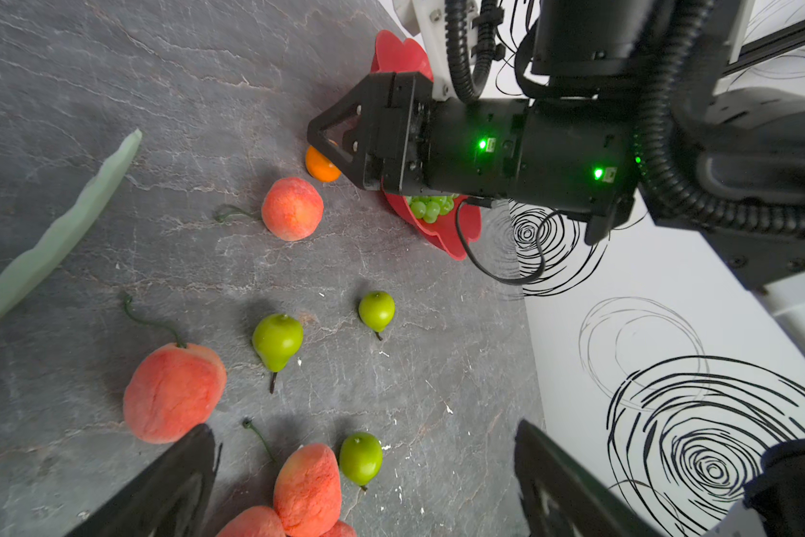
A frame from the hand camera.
Image up/down needed from the gripper's centerline for the peach at <306, 492>: Down.
the peach at <306, 492> offset from fingertips along pointing direction: 4cm.
fingers to the pale green handle at <30, 267> forward along the gripper's axis: 4cm.
finger alignment to the pale green handle at <30, 267>: 12cm left and 3cm up.
the red flower-shaped fruit bowl at <399, 57> lateral offset from the fingertips: 4cm right.
